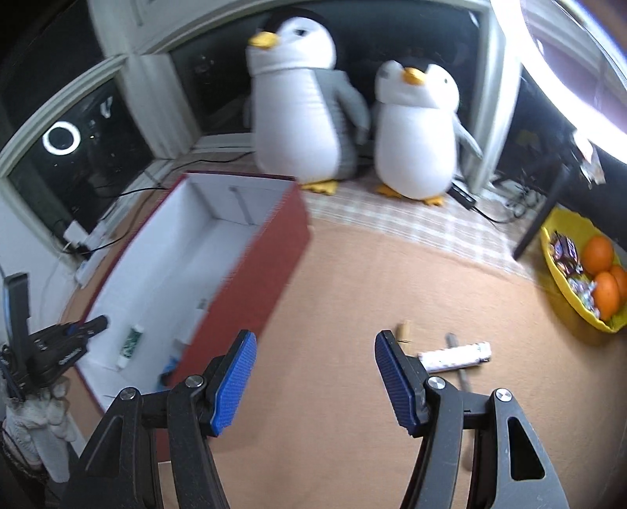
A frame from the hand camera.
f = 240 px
Looking at this photo, what's the depth of the green-and-white tube at [131, 345]?
Answer: The distance between the lens and the green-and-white tube at [131, 345] is 26.0 cm.
The point at [318, 325] or the white tube at [454, 356], which one's closer?
Answer: The white tube at [454, 356] and the point at [318, 325] differ in depth, and the closer of them is the white tube at [454, 356].
What's the z-distance of the wooden stick at [405, 329] from the camera?
Answer: The distance from the camera to the wooden stick at [405, 329] is 23.3 cm.
How far is the wooden stick at [405, 329] from the green-and-white tube at [131, 345]?
Answer: Taking depth into account, the wooden stick at [405, 329] and the green-and-white tube at [131, 345] are 35.9 cm apart.
The point at [296, 123] is how far from the white tube at [454, 356]?
Answer: As the crow flies, the white tube at [454, 356] to the point at [296, 123] is 34.3 cm.
What is the distance between the camera and the point at [292, 414]?
Answer: Looking through the camera, the point at [292, 414] is about 21.4 cm away.
